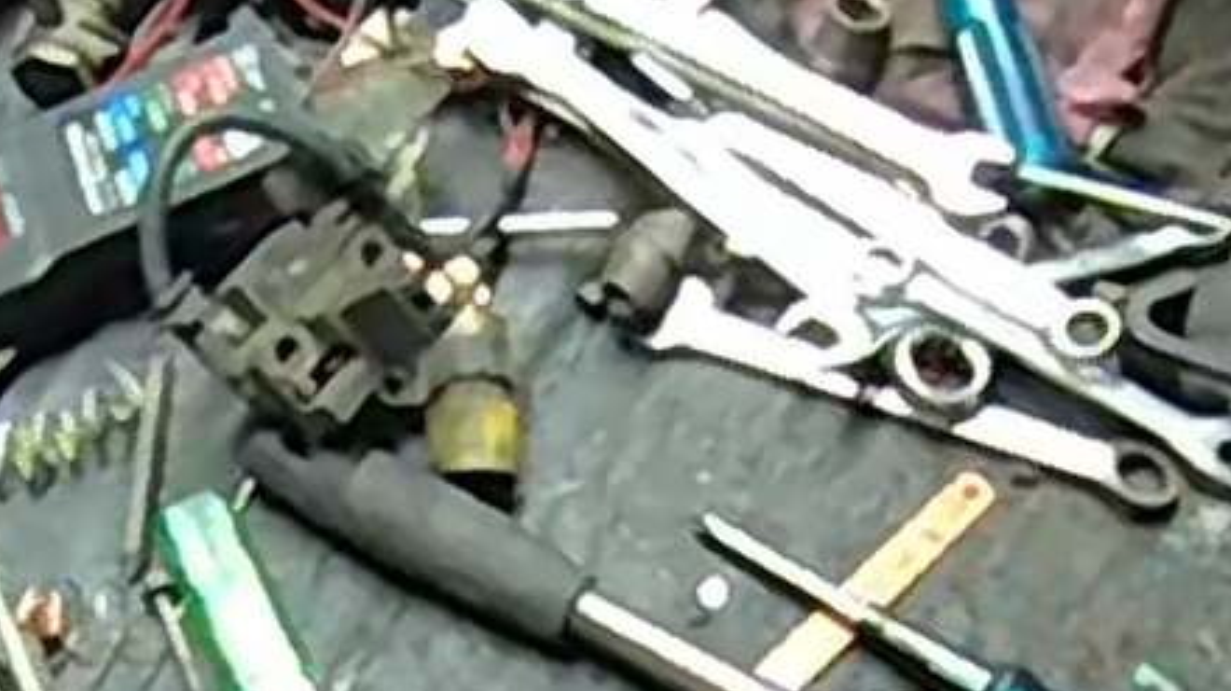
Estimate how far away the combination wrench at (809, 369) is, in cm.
62.9
